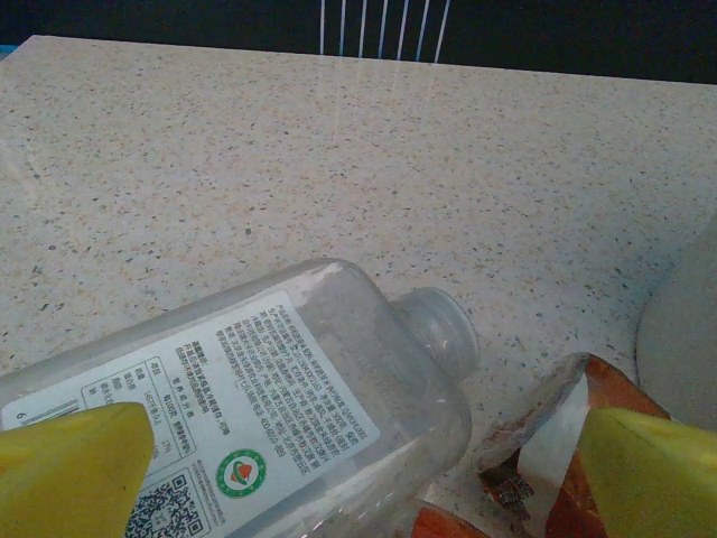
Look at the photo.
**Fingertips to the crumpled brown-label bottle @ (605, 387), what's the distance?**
Distance from the fingertips to the crumpled brown-label bottle @ (605, 387): 0.077 m.

